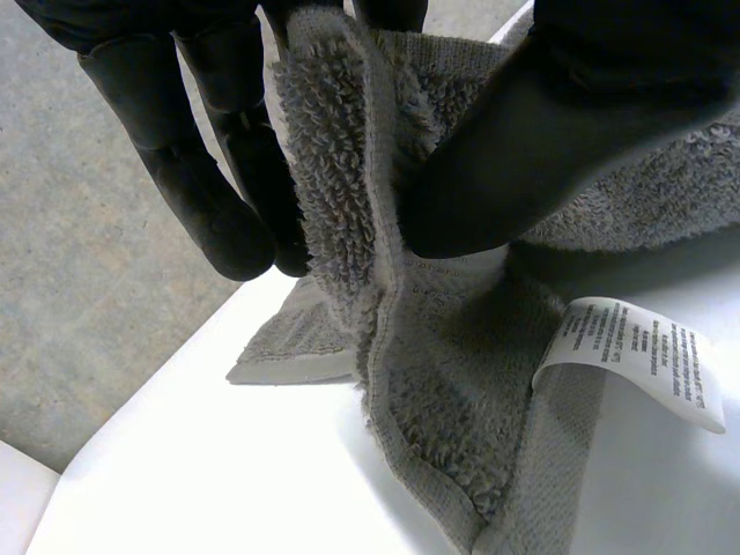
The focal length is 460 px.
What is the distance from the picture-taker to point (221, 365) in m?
0.524

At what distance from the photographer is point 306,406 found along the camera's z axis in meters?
0.371

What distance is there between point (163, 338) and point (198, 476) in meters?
0.288

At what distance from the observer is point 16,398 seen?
57.8cm

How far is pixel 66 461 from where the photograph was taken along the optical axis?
602 mm

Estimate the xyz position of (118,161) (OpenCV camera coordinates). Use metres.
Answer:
(-0.328, -0.156, 0.584)

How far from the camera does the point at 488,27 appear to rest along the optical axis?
76.9 cm

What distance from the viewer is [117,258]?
0.599m

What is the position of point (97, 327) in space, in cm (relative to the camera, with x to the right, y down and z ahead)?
(-36.5, 6.2, 60.2)

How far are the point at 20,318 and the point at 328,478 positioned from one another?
503 mm

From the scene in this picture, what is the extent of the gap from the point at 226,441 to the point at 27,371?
1.159 ft

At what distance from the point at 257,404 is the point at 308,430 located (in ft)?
0.304

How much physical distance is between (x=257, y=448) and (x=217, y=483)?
4.6 centimetres

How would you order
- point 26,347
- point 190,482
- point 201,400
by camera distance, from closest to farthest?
point 190,482 → point 201,400 → point 26,347

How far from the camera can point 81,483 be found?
531 millimetres

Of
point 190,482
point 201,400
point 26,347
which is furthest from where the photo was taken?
point 26,347

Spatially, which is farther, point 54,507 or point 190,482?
point 54,507

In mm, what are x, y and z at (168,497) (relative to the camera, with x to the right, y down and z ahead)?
(-184, 197, 409)

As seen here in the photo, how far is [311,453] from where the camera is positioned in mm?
325

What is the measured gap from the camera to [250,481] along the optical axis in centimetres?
34.8

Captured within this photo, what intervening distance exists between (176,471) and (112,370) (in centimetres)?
25.7

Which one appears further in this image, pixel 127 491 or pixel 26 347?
pixel 26 347

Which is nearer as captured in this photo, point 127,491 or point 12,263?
point 127,491
